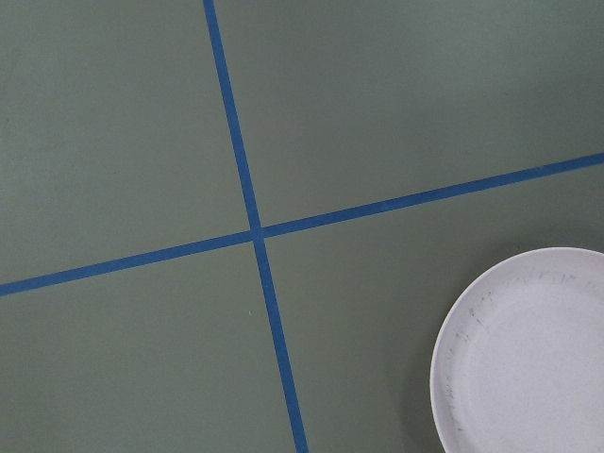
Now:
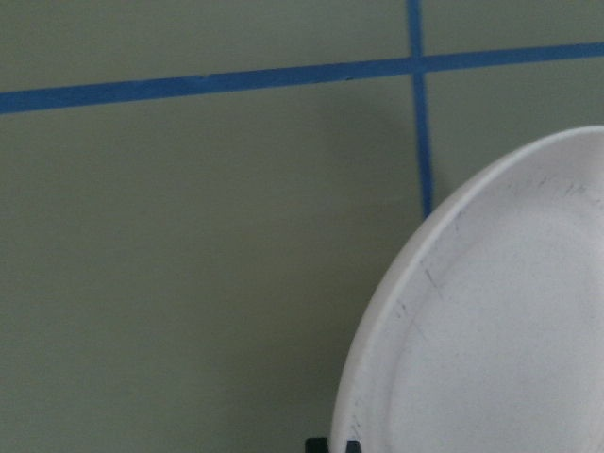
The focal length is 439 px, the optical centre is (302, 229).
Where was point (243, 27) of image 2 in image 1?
[578, 130]
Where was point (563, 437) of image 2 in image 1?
out of view
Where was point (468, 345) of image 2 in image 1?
out of view
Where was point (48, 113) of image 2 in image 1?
[479, 194]
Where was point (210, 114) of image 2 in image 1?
[567, 183]
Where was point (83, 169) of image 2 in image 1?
[500, 223]
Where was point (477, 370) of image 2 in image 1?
out of view
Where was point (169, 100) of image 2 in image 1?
[541, 178]
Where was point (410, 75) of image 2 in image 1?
out of view
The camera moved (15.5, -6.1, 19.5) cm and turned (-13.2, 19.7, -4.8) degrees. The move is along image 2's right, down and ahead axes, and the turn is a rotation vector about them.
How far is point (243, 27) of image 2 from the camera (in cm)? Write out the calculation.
Same point in image 1: (578, 130)
Lens distortion: small
Without the rotation = (578, 130) rotated by (13.2, -19.7, 4.8) degrees = (421, 55)
Shift in x = 421 − 243 = 178 px
Pixels from centre = 421 − 302 = 119 px
Depth = (focal length × move right − pixels from centre × move ahead) ÷ shift = (439 × 15.5 − 119 × 19.5) ÷ 178 = (6804.5 − 2320.5) ÷ 178 = 4484 ÷ 178 = 25.2 cm
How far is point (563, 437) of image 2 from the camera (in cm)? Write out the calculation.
Same point in image 1: out of view, so can't triangulate
Depth ≈ 22.2 cm
